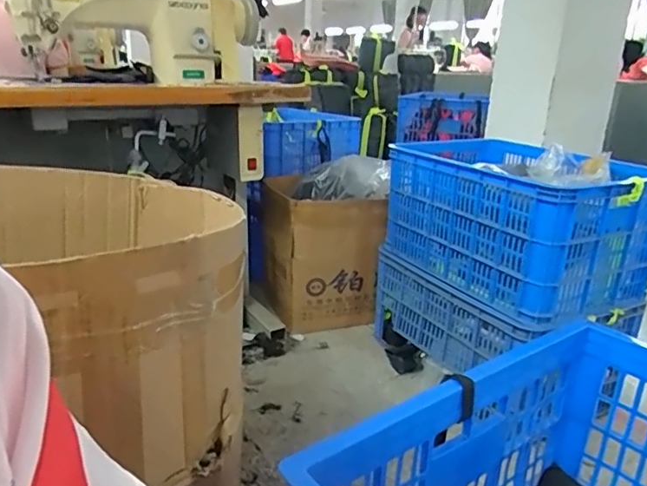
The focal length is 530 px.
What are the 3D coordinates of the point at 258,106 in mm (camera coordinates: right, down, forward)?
(-159, -331, 1291)

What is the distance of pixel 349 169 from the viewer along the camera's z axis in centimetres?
159.7

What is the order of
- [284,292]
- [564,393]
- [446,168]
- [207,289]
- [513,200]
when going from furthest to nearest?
[284,292], [446,168], [513,200], [564,393], [207,289]

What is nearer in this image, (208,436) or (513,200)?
(208,436)

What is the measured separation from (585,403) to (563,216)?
1.145ft

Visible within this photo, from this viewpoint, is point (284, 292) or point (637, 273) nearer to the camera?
point (637, 273)

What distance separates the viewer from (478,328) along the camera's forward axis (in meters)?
1.22

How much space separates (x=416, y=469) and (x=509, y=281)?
1.896ft

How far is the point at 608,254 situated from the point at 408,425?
706mm

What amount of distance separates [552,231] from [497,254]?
0.16 m

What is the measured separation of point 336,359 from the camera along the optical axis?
150.8 centimetres

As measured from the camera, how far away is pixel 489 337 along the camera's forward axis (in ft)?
3.94

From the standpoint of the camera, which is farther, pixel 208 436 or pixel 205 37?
pixel 205 37

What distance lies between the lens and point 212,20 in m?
1.29

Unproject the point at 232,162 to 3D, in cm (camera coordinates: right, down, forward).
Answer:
(-24.5, -21.6, 143.1)

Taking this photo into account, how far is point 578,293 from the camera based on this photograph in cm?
113.0

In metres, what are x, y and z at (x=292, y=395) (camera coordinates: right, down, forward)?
(-0.078, 0.385, 1.336)

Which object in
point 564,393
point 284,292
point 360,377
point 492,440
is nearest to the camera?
point 492,440

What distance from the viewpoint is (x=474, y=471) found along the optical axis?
0.77m

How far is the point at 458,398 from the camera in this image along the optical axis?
708mm

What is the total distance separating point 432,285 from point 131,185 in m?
0.78

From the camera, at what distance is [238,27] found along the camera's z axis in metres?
1.38

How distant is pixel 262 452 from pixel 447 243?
64.7 cm
